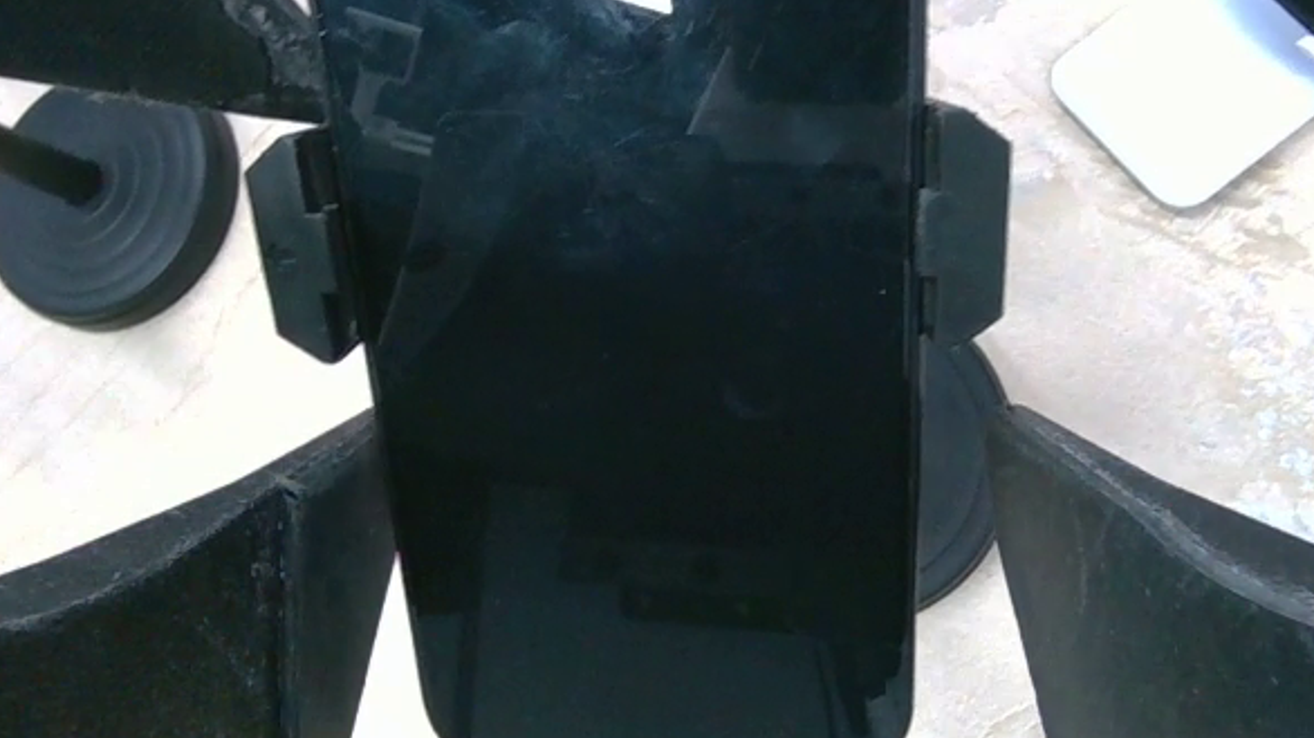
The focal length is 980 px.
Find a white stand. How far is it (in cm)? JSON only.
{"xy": [1200, 75], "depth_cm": 31.5}
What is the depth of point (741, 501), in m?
0.125
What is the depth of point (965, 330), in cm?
11.5
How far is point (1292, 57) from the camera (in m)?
0.309
